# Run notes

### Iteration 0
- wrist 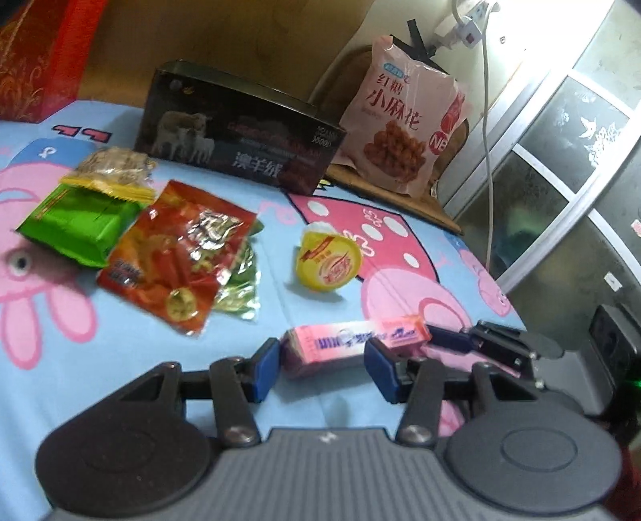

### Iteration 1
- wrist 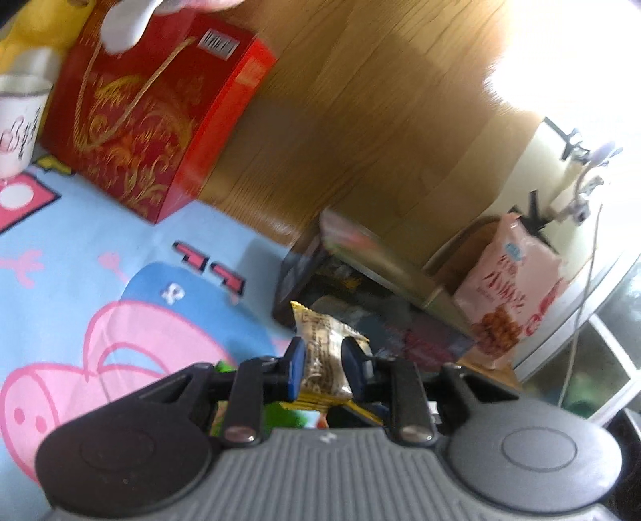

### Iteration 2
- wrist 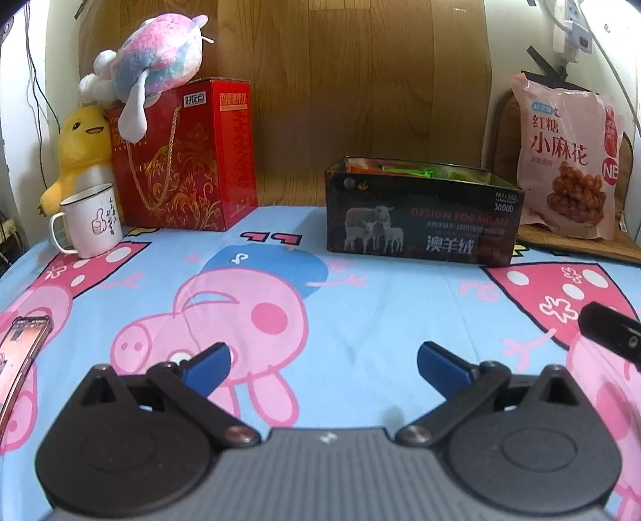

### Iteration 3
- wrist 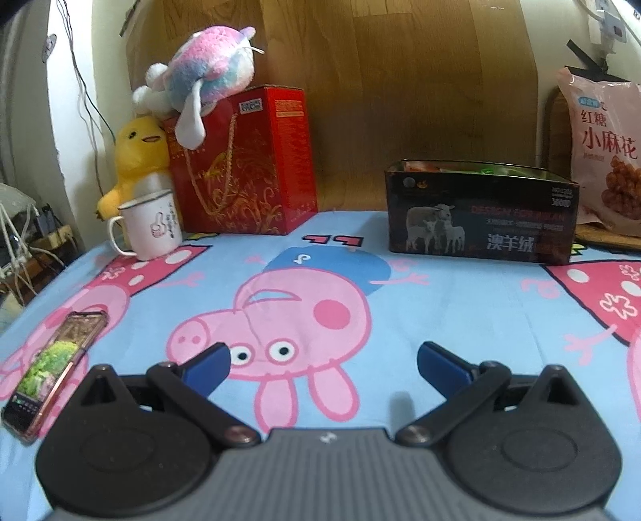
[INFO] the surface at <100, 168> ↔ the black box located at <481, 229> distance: 31 inches.
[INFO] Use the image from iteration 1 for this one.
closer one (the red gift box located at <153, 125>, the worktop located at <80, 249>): The worktop.
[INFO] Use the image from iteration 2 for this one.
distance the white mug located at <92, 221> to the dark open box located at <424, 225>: 16 inches.
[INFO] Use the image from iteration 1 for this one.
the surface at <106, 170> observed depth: 8 inches.
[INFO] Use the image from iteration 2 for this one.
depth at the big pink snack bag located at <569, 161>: 12 inches.
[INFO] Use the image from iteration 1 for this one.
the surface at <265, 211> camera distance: 15 inches.
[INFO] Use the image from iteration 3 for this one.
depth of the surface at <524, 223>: 9 inches.
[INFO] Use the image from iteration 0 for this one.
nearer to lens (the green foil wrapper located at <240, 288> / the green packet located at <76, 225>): The green packet.
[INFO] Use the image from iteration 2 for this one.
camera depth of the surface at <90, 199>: 11 inches.
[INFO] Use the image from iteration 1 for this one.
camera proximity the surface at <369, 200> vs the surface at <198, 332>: The surface at <198, 332>.
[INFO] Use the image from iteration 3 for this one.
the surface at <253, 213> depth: 15 inches.
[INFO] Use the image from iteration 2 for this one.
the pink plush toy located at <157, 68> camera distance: 10 inches.
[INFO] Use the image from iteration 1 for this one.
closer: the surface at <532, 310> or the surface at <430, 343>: The surface at <430, 343>.
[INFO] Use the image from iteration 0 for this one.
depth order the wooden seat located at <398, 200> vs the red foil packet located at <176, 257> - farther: The wooden seat.
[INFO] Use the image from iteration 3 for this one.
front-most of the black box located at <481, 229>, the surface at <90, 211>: The black box located at <481, 229>.
